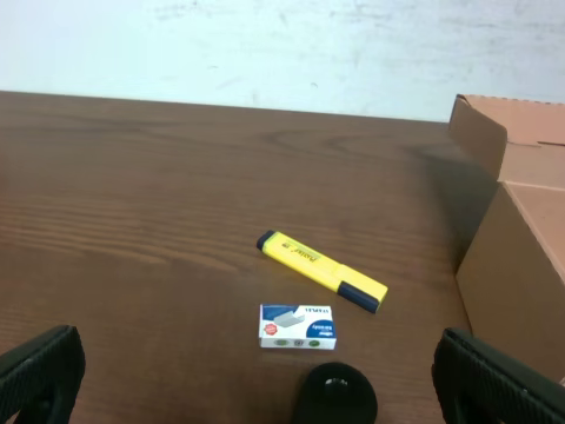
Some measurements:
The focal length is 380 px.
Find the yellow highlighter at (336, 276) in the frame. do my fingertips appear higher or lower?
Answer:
The fingertips are lower in the frame.
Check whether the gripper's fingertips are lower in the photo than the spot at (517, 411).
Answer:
No.
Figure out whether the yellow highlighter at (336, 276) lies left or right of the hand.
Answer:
Right, no doubt.
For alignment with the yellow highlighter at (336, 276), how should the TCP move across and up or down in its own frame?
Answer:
It's 65 mm to the right and 110 mm down.
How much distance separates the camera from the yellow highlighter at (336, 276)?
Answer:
309 mm from the camera.
